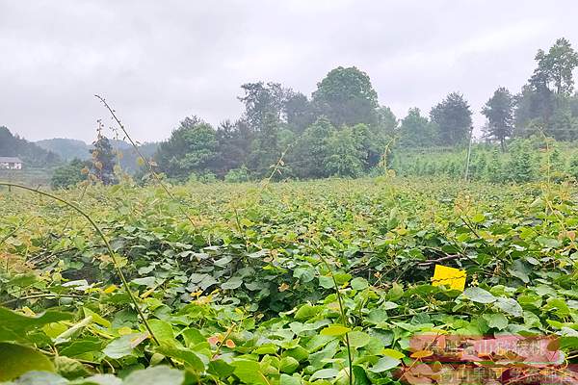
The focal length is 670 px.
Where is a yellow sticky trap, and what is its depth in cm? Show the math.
Pixel: (449, 277)
Edge pixels: (433, 273), (464, 281)
Apparent span = √((464 − 433)² + (281 − 273)²) = 32 px
Real span ≈ 22.0 cm
Distance from the camera = focal length × real span / apparent span = 670 × 22.0 / 32 = 460.6 cm
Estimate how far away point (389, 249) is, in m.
5.315
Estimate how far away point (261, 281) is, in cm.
530.3
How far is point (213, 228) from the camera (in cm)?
579.7
